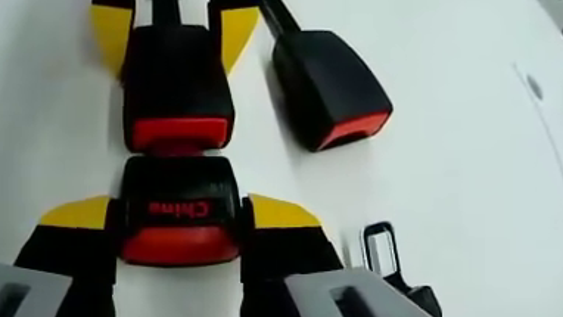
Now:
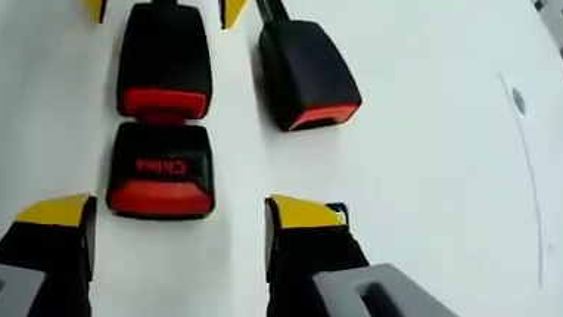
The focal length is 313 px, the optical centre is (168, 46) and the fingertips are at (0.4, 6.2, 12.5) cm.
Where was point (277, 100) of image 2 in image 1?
[301, 118]
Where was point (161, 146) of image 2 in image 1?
[174, 186]
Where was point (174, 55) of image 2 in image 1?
[185, 80]
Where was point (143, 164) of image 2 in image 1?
[158, 208]
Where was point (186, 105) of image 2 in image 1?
[204, 133]
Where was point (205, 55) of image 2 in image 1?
[221, 76]
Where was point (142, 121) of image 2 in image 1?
[153, 155]
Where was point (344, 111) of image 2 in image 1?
[375, 121]
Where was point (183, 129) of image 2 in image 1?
[202, 161]
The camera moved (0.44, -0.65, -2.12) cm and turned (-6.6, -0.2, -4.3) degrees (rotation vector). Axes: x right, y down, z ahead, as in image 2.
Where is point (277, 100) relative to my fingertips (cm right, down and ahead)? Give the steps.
In image 1: (301, 118)
Lens distortion: too large to triangulate
Depth ≈ 18.2 cm
Right of the camera ≈ 6.7 cm
Down from the camera ≈ 3.3 cm
From the fingertips = (right, down, depth) - fingertips = (6.7, 3.3, 18.2) - (0.4, 6.2, 12.5) = (6.3, -2.9, 5.7) cm
Between the fingers? no
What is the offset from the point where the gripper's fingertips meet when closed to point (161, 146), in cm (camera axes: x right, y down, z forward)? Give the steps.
In image 1: (174, 186)
Lens distortion: small
Corrected for the turn = (174, 186) rotated by (6.6, 0.2, 4.3) degrees = (166, 145)
Shift in x = 166 - 161 = 5 px, too small to triangulate
Depth ≈ 14.5 cm
Right of the camera ≈ -0.4 cm
Down from the camera ≈ 4.8 cm
From the fingertips = (right, down, depth) - fingertips = (-0.4, 4.8, 14.5) - (0.4, 6.2, 12.5) = (-0.8, -1.4, 2.0) cm
Between the fingers? no
